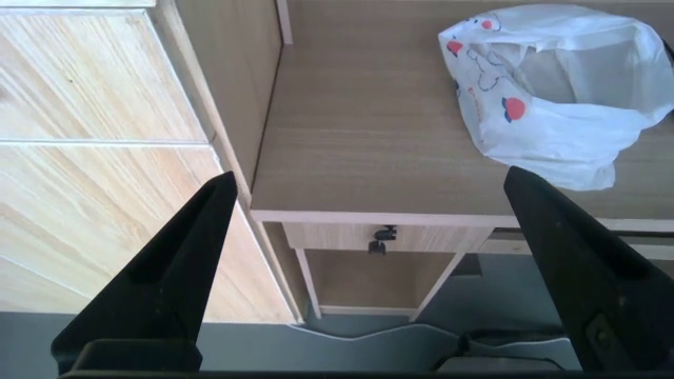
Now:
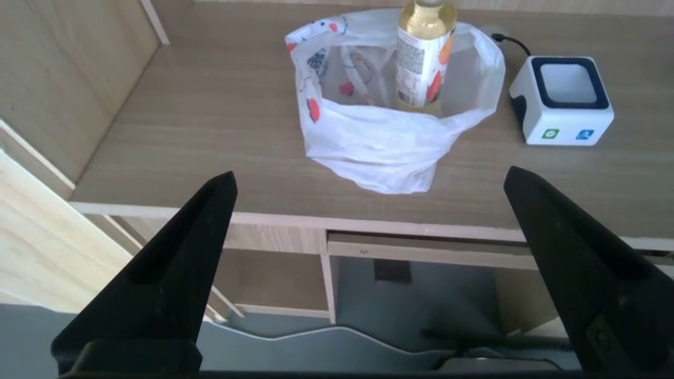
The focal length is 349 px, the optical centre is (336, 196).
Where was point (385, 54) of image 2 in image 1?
[520, 50]
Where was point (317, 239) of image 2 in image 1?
[479, 238]
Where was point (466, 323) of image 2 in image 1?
[541, 314]
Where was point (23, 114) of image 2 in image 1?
[230, 121]
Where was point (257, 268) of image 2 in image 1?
[335, 269]
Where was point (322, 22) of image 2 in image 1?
[476, 20]
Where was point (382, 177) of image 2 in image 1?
[578, 174]
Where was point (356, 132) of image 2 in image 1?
[565, 130]
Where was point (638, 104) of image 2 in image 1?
out of view
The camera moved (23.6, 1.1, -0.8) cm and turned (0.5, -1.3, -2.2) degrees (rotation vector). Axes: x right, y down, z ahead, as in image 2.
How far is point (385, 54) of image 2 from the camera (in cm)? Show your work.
In image 1: (520, 50)
Lens distortion: small
With the camera's turn undone = (520, 50) rotated by (-0.5, 1.3, 2.2) degrees = (535, 59)
Parallax in x = 535 - 385 = 150 px
Pixels from centre = 535 - 336 = 199 px
Depth = (focal length · move right - pixels from centre · move ahead) / parallax = (349 · 23.6 - 199 · (-0.8)) / 150 = (8236.4 - (-159.2)) / 150 = 8395.6 / 150 = 56.0 cm
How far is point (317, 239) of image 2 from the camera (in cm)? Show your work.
In image 1: (479, 238)
Lens distortion: small
With the camera's turn undone = (479, 238) rotated by (-0.5, 1.3, 2.2) degrees = (487, 247)
Parallax in x = 487 - 317 = 170 px
Pixels from centre = 487 - 336 = 151 px
Depth = (focal length · move right - pixels from centre · move ahead) / parallax = (349 · 23.6 - 151 · (-0.8)) / 170 = (8236.4 - (-120.8)) / 170 = 8357.2 / 170 = 49.2 cm
